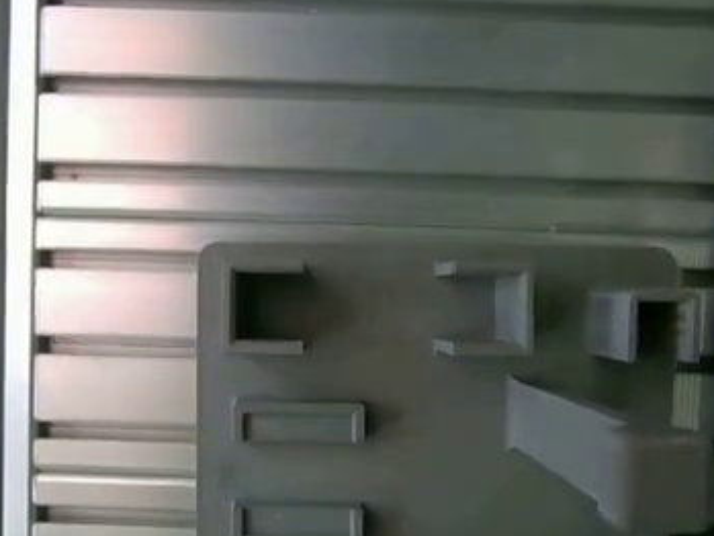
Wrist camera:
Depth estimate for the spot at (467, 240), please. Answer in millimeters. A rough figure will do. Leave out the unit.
383

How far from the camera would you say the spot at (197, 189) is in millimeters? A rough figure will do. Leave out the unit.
372

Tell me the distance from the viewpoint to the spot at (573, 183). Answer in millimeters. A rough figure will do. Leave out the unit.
388

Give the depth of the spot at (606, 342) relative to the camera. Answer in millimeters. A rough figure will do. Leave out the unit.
361

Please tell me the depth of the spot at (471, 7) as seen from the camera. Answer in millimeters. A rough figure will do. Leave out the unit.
386

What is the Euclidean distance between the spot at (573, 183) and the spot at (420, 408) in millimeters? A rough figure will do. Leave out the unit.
126

